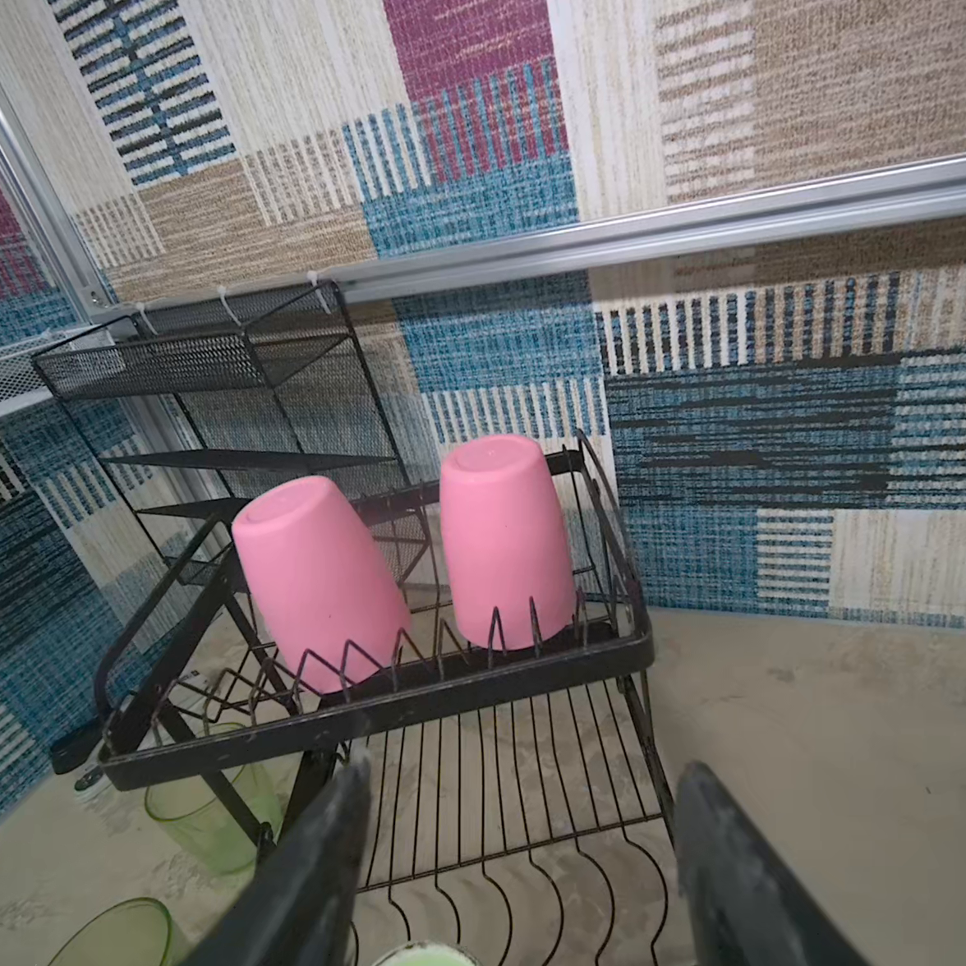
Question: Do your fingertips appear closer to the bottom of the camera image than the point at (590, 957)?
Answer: No.

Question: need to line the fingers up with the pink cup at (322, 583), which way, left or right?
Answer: Left.

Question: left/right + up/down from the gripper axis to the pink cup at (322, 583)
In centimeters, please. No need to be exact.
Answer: Left: 12 centimeters / down: 10 centimeters.

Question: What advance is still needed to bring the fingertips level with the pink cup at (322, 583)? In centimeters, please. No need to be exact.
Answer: About 20 centimeters.

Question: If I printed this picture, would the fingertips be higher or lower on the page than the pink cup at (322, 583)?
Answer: Lower.

